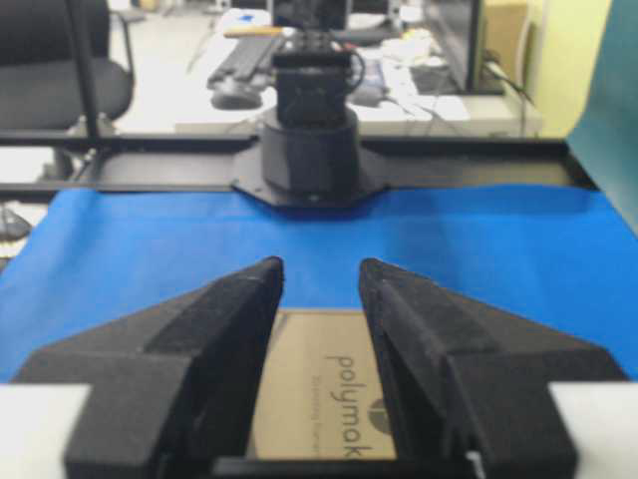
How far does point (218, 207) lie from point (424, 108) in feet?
1.72

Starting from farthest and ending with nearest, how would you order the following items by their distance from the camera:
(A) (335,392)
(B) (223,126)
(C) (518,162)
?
(B) (223,126)
(C) (518,162)
(A) (335,392)

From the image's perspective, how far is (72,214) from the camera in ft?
1.57

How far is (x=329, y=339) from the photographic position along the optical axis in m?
0.36

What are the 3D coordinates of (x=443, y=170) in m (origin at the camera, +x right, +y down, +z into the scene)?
(0.112, -0.069, 0.565)

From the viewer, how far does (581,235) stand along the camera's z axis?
1.546 feet

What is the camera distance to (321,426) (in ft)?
1.02

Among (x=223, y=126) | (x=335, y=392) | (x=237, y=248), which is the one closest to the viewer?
(x=335, y=392)

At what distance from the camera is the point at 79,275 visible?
0.41m

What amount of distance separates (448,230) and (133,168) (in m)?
0.28

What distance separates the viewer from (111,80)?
4.509 ft

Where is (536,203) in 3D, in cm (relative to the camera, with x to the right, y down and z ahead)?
(17.5, -3.6, 51.1)

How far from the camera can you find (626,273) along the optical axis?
429mm

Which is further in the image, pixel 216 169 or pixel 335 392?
pixel 216 169

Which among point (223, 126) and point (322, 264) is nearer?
point (322, 264)

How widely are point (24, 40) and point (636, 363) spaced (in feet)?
4.52

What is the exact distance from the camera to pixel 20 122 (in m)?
1.23

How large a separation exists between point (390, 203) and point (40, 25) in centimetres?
115.0

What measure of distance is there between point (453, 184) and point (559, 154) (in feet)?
0.42

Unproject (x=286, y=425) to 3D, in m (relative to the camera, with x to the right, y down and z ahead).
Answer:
(-0.014, 0.085, 0.312)

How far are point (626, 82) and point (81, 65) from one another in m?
0.45

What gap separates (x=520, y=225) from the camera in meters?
0.48

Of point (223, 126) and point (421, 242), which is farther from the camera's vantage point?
point (223, 126)
